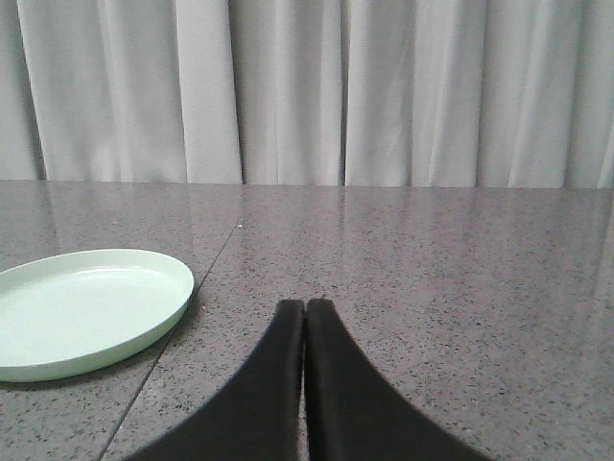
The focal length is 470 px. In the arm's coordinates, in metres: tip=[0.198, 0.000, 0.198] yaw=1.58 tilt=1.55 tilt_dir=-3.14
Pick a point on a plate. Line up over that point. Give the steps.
Plate: pixel (82, 308)
Spot straight below the gripper: below the image
Offset right in the image ≈ -0.176 m
Offset up in the image ≈ 0.227 m
Image right, in the arm's axes = (cos(yaw), sin(yaw)) = (cos(1.58), sin(1.58)) = (-0.009, 1.000)
Image up, in the arm's axes = (-sin(yaw), cos(yaw)) = (-1.000, -0.009)
Move = offset right × image right + offset up × image up = -0.176 × (-0.009, 1.000) + 0.227 × (-1.000, -0.009) = (-0.225, -0.178) m
New position = tip + move = (0.198, 0.000) + (-0.225, -0.178) = (-0.027, -0.178) m
Distance to move = √((-0.225)² + (-0.178)²) = 0.287 m
Lined up to begin with (within 0.02 m)? 0.287 ≥ 0.02, so no
